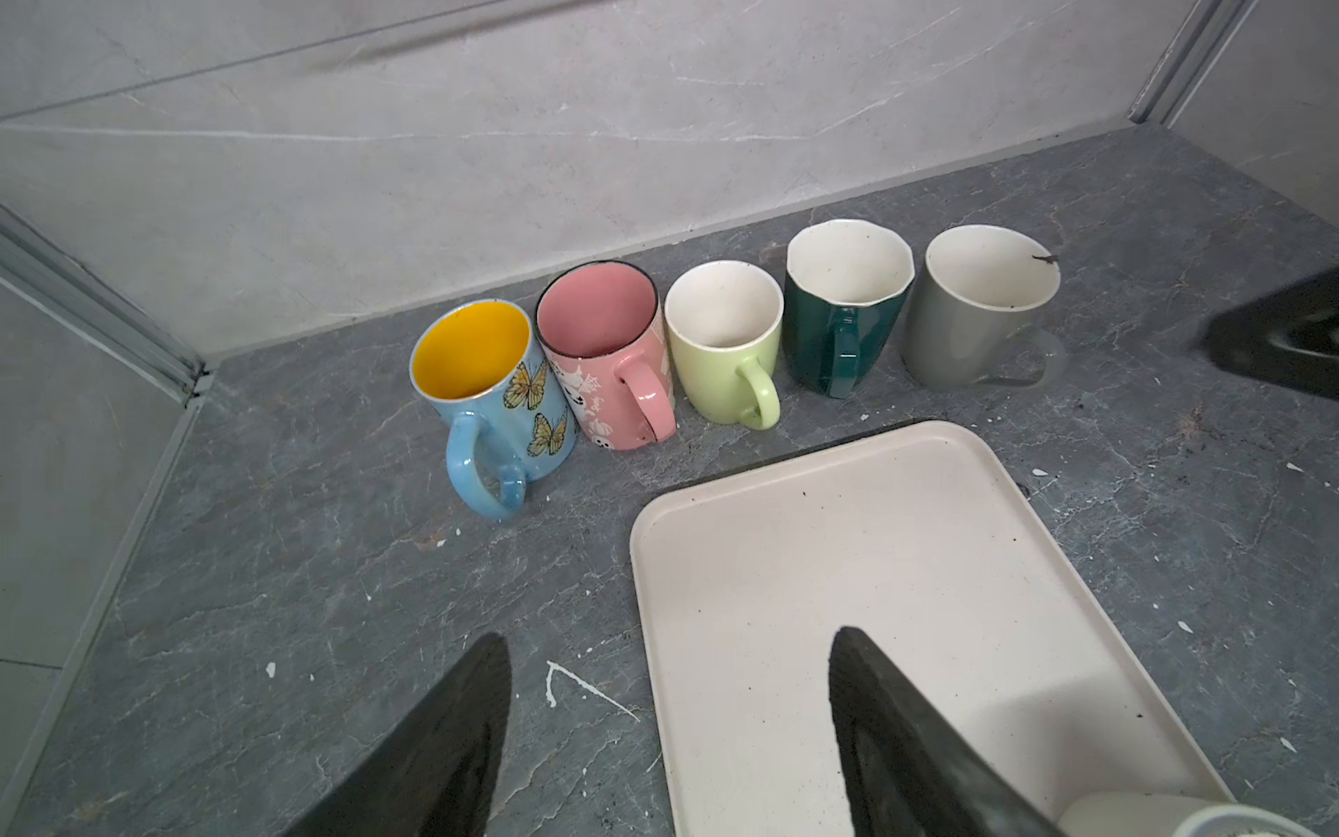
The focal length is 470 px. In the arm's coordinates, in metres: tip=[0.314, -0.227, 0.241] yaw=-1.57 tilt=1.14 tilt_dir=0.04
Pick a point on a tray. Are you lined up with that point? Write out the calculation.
Tray: at (890, 536)
Where the gripper would land if it went straight down: (706, 750)
Offset right in the image ≈ 0.134 m
Offset up in the image ≈ 0.113 m
Image right, in the arm's axes = (cos(yaw), sin(yaw)) = (cos(-1.57), sin(-1.57)) = (0.001, -1.000)
Image up, in the arm's axes = (-sin(yaw), cos(yaw)) = (1.000, 0.001)
Move = offset right × image right + offset up × image up = 0.134 × (0.001, -1.000) + 0.113 × (1.000, 0.001) = (0.113, -0.134) m
Goal = tip + move = (0.314, -0.227) + (0.113, -0.134) = (0.427, -0.361) m
Length of the move = √(0.113² + (-0.134)²) = 0.175 m
Lined up (within 0.02 m)? 0.175 ≥ 0.02, so no
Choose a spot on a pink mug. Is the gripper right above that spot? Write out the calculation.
Pink mug: at (597, 312)
Where the gripper would land if it went straight down: (706, 750)
Offset right in the image ≈ -0.065 m
Offset up in the image ≈ 0.251 m
Image right, in the arm's axes = (cos(yaw), sin(yaw)) = (cos(-1.57), sin(-1.57)) = (0.001, -1.000)
Image up, in the arm's axes = (-sin(yaw), cos(yaw)) = (1.000, 0.001)
Move = offset right × image right + offset up × image up = -0.065 × (0.001, -1.000) + 0.251 × (1.000, 0.001) = (0.251, 0.065) m
Goal = tip + move = (0.314, -0.227) + (0.251, 0.065) = (0.565, -0.162) m
Length of the move = √(0.251² + 0.065²) = 0.259 m
Lined up (within 0.02 m)? 0.259 ≥ 0.02, so no
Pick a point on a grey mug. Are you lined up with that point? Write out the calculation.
Grey mug: at (987, 280)
Where the gripper would land if it went straight down: (706, 750)
Offset right in the image ≈ 0.219 m
Offset up in the image ≈ 0.251 m
Image right, in the arm's axes = (cos(yaw), sin(yaw)) = (cos(-1.57), sin(-1.57)) = (0.001, -1.000)
Image up, in the arm's axes = (-sin(yaw), cos(yaw)) = (1.000, 0.001)
Move = offset right × image right + offset up × image up = 0.219 × (0.001, -1.000) + 0.251 × (1.000, 0.001) = (0.251, -0.219) m
Goal = tip + move = (0.314, -0.227) + (0.251, -0.219) = (0.565, -0.446) m
Length of the move = √(0.251² + (-0.219)²) = 0.333 m
Lined up (within 0.02 m)? 0.333 ≥ 0.02, so no
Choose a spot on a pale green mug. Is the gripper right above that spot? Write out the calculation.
Pale green mug: at (722, 303)
Where the gripper would land if it went straight down: (706, 750)
Offset right in the image ≈ 0.030 m
Offset up in the image ≈ 0.261 m
Image right, in the arm's axes = (cos(yaw), sin(yaw)) = (cos(-1.57), sin(-1.57)) = (0.001, -1.000)
Image up, in the arm's axes = (-sin(yaw), cos(yaw)) = (1.000, 0.001)
Move = offset right × image right + offset up × image up = 0.030 × (0.001, -1.000) + 0.261 × (1.000, 0.001) = (0.261, -0.030) m
Goal = tip + move = (0.314, -0.227) + (0.261, -0.030) = (0.575, -0.257) m
Length of the move = √(0.261² + (-0.030)²) = 0.263 m
Lined up (within 0.02 m)? 0.263 ≥ 0.02, so no
